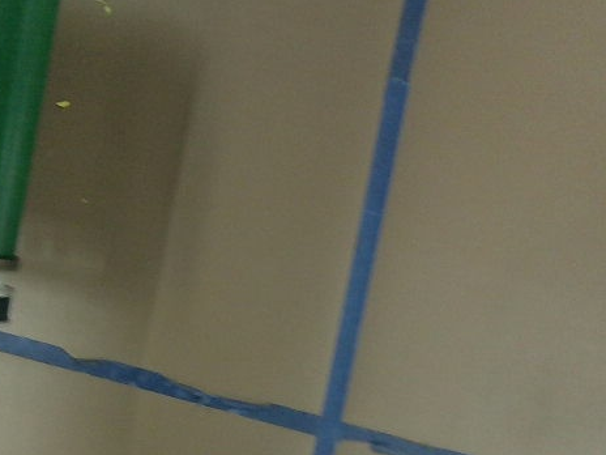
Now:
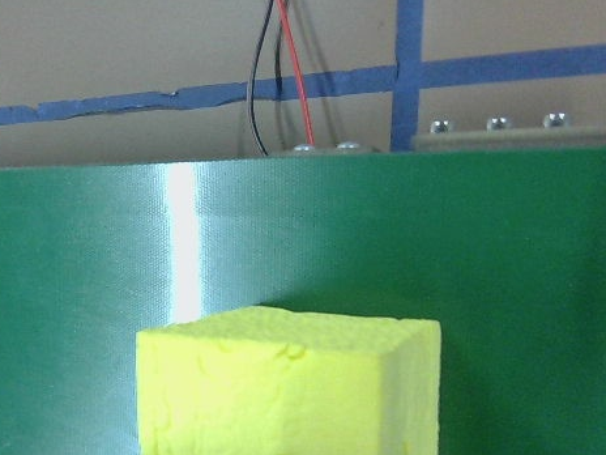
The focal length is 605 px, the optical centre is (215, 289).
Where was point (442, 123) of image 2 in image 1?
out of view
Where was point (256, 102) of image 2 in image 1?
out of view
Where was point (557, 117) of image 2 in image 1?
out of view
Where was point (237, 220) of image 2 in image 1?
out of view
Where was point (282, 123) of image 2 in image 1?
out of view
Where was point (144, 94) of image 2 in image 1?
out of view
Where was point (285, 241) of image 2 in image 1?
out of view
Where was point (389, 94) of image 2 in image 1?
out of view
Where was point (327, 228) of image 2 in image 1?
out of view
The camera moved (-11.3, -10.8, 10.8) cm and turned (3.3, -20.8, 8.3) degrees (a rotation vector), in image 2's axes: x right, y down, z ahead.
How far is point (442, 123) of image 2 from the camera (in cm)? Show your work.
In image 1: out of view, so can't triangulate
Depth ≈ 23.0 cm
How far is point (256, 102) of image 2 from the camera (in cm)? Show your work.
In image 1: out of view, so can't triangulate
Depth ≈ 26.7 cm
